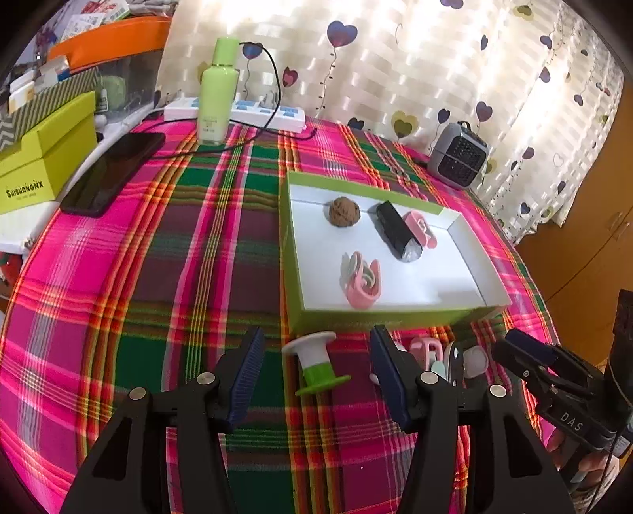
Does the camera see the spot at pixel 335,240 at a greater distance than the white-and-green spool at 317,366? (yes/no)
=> yes
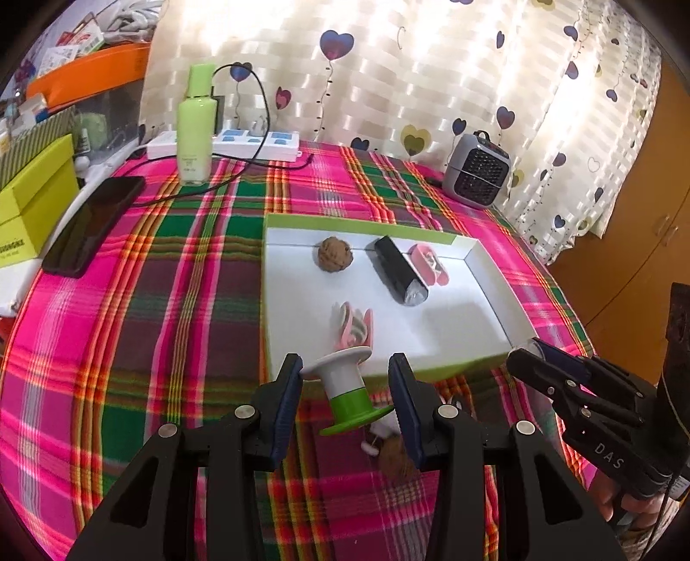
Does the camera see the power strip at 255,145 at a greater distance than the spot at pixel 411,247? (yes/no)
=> yes
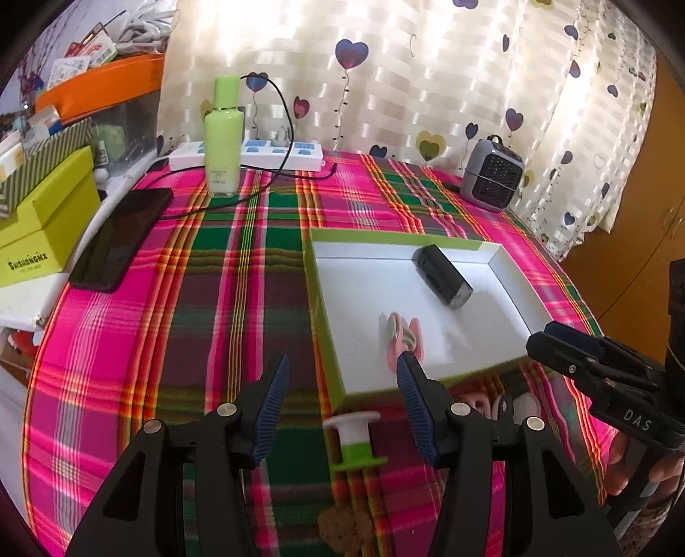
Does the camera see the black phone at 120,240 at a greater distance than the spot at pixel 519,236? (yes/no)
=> no
